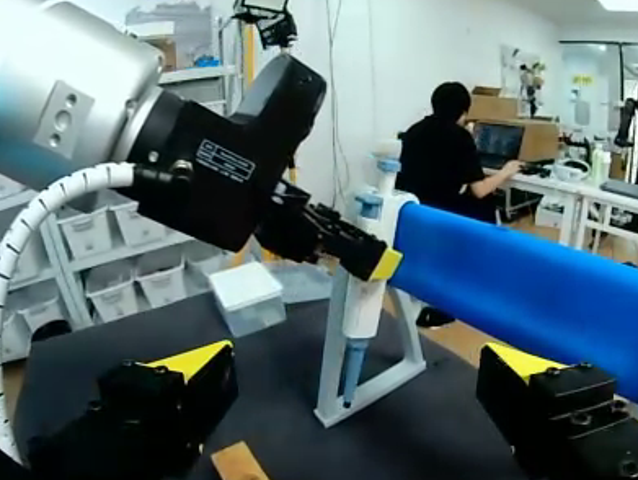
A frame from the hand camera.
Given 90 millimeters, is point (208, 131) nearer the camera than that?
No

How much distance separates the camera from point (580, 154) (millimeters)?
2950

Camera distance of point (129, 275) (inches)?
73.8

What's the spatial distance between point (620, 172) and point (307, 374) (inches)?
171.0

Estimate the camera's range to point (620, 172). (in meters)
2.816

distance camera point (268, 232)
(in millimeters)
193

